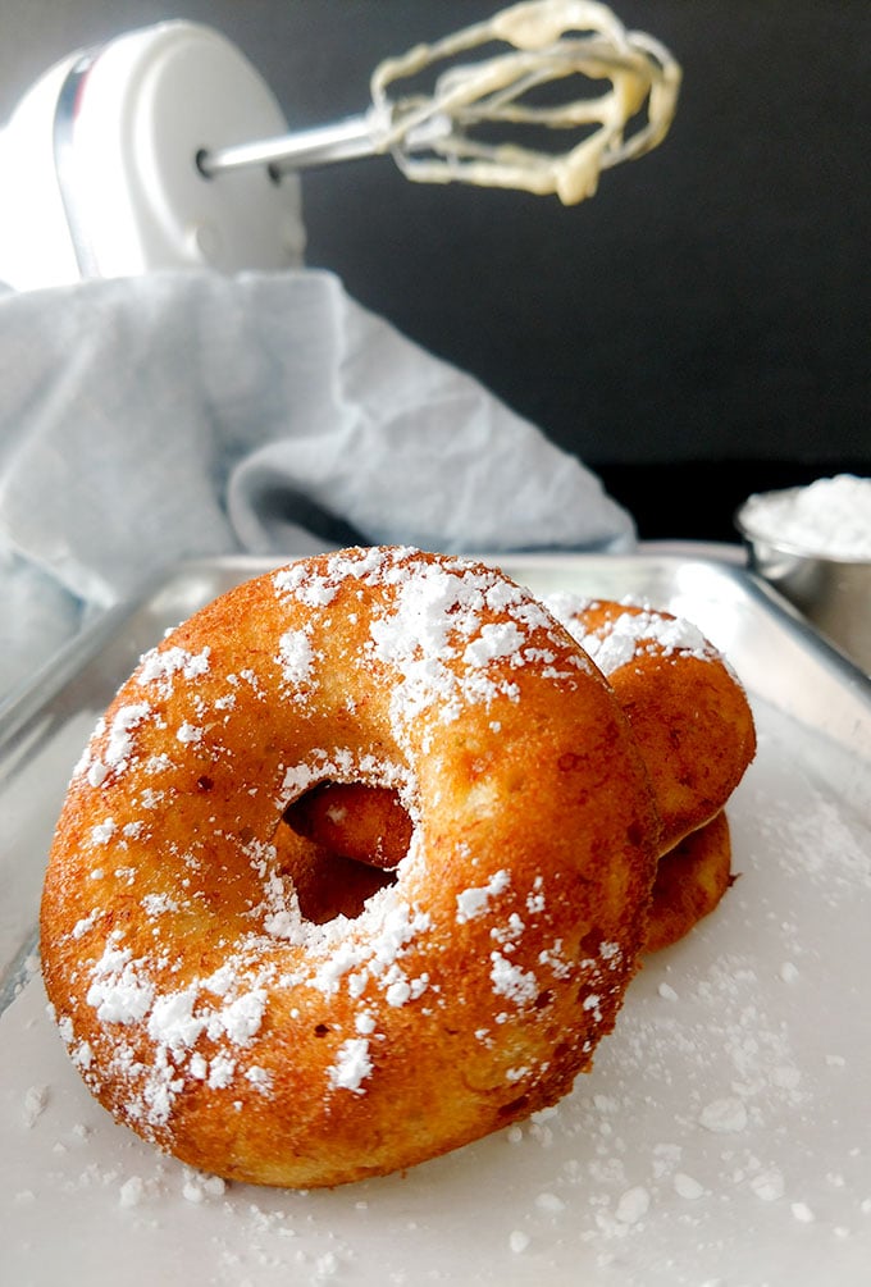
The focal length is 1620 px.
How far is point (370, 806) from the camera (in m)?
0.23
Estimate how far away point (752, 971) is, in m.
0.24
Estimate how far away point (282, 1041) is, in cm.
19.8
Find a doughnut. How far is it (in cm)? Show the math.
Location: (410, 939)
Edges: (154, 1139), (545, 608)
Apparent size = √((545 − 154)² + (1139 − 608)²) = 659 px
Physical size ≈ 8.3 cm
Distance from the camera = focal length × physical size ÷ apparent size = 1620 × 8.3 ÷ 659 = 20.4 cm
